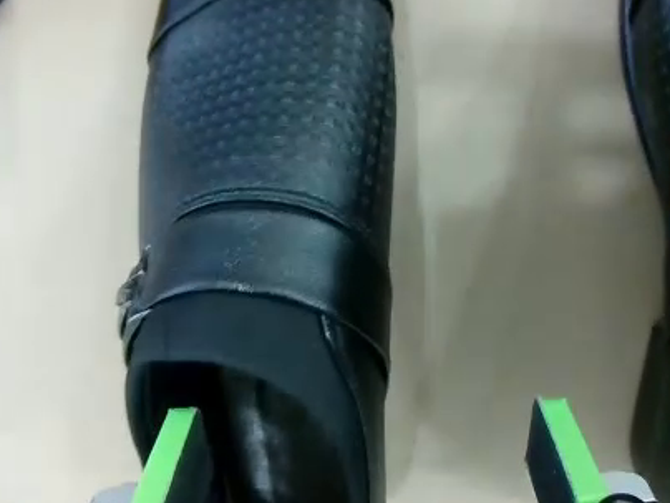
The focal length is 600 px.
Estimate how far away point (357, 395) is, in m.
0.14
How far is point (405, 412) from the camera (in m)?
0.23
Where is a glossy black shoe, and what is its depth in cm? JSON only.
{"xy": [257, 293], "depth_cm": 13.7}
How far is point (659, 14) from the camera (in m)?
0.17
